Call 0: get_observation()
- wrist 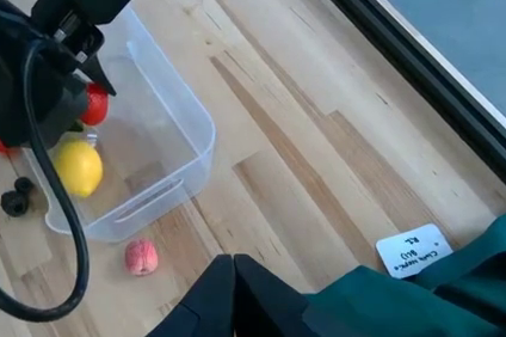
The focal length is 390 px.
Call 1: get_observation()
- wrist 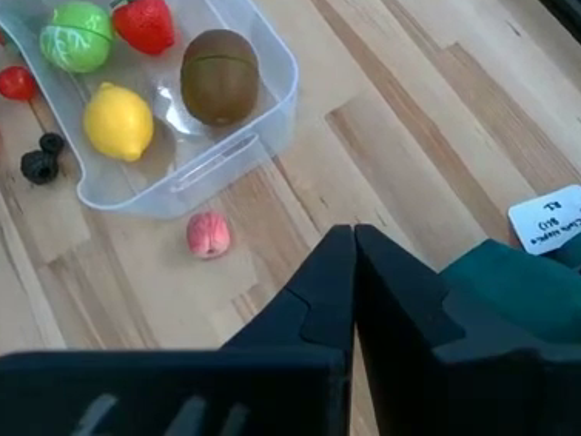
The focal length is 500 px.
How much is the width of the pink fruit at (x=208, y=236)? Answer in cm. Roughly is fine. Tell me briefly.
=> My estimate is 3 centimeters.
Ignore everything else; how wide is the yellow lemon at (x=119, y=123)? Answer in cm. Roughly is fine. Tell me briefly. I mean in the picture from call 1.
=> 5 centimeters wide.
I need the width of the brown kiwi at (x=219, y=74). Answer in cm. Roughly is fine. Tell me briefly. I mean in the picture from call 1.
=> Best guess: 5 centimeters.
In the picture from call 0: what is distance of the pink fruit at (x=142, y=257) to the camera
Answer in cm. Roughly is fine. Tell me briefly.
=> Close to 33 centimeters.
